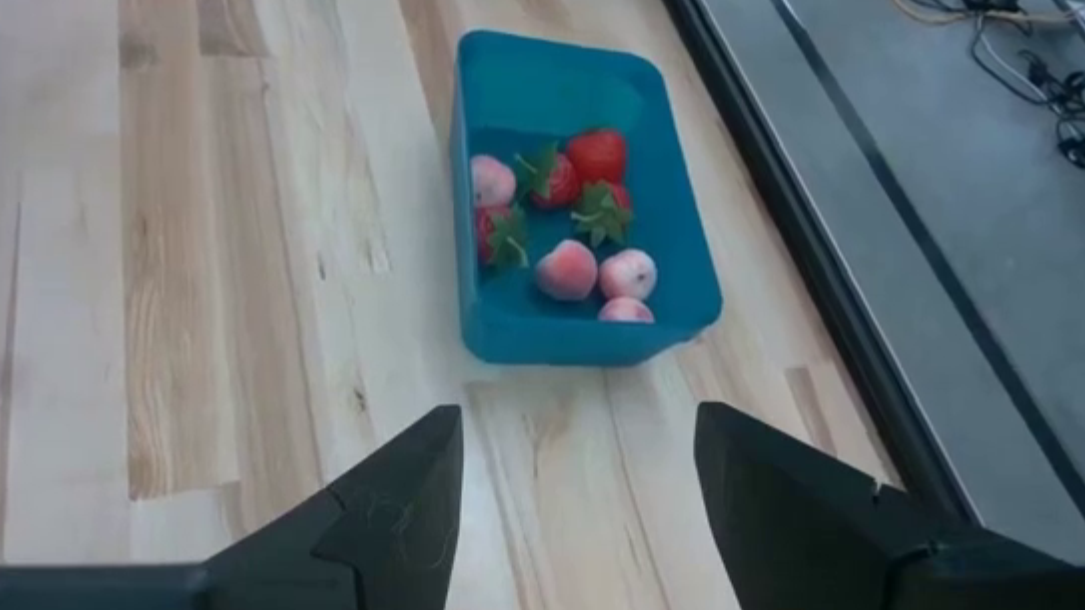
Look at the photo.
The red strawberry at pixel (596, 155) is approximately 1.4 inches in width.
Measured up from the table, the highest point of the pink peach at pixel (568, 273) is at 1.2 inches.
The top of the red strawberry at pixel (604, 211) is 1.3 inches above the table.
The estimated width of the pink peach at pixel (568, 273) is 1.3 inches.
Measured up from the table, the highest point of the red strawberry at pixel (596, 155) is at 1.4 inches.
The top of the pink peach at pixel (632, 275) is 1.2 inches above the table.
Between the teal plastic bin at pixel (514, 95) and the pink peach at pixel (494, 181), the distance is 2.6 inches.
